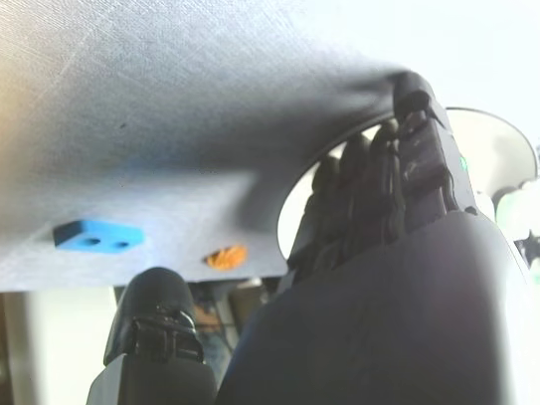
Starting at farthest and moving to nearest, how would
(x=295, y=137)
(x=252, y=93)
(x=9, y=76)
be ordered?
1. (x=295, y=137)
2. (x=252, y=93)
3. (x=9, y=76)

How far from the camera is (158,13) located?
95 millimetres

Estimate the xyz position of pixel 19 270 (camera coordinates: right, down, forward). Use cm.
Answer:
(-15.8, 4.3, 22.2)

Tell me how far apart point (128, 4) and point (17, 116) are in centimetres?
5.4

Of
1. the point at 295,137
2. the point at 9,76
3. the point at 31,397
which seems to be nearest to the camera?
the point at 9,76

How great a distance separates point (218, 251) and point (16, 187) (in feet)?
0.649

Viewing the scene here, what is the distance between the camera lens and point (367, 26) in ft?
0.402

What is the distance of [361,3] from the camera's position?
4.42 inches

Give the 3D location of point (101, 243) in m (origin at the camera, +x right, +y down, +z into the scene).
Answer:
(-0.100, 0.025, 0.207)

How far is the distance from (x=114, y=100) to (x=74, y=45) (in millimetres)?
24

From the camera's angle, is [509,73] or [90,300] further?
[90,300]

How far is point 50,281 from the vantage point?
25.8 centimetres

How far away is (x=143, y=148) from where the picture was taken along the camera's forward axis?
5.85 inches

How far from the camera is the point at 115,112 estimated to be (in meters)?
0.124

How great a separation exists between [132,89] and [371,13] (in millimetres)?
87

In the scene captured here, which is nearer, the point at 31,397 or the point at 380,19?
the point at 380,19

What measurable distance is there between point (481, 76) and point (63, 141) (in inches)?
8.16

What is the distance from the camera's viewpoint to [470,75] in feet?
0.569

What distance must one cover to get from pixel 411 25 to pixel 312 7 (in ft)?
0.154

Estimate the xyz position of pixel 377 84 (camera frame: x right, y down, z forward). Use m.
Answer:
(0.052, -0.057, 0.156)

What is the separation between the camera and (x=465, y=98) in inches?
7.59

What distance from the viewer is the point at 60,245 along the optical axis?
0.632 ft

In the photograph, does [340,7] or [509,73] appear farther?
[509,73]
